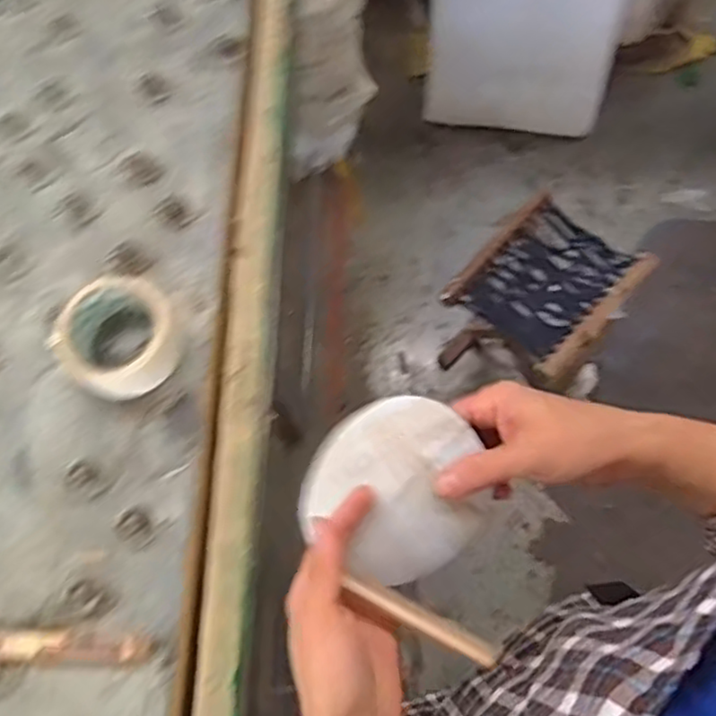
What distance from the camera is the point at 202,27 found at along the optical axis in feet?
2.408

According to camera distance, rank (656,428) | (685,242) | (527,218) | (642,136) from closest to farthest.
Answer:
(656,428) < (527,218) < (685,242) < (642,136)

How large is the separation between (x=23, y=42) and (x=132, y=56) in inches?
4.99

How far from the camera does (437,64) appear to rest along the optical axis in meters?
1.686

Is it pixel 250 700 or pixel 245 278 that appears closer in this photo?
pixel 250 700

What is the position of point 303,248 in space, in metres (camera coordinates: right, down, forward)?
(-0.097, -0.195, 1.244)

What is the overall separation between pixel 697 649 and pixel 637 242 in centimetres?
143.3

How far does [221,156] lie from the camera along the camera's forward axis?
673mm

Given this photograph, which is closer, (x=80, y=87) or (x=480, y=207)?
(x=80, y=87)

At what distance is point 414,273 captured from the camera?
63.22 inches

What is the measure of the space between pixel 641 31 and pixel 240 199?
129.5 centimetres

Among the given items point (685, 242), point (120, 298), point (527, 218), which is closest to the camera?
point (120, 298)

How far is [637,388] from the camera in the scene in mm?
1385

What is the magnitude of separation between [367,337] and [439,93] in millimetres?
667

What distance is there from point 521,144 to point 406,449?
1.444 metres

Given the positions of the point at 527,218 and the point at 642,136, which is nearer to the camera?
the point at 527,218

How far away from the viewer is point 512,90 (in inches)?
66.75

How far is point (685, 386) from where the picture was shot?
138.9 cm

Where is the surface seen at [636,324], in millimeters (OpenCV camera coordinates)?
(583, -70, 1455)

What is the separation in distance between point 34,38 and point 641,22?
1320 mm

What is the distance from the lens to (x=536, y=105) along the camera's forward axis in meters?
1.708

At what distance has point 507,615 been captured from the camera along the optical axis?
4.282 ft

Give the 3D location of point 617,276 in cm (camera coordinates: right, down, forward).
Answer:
(45.6, -14.3, 122.2)
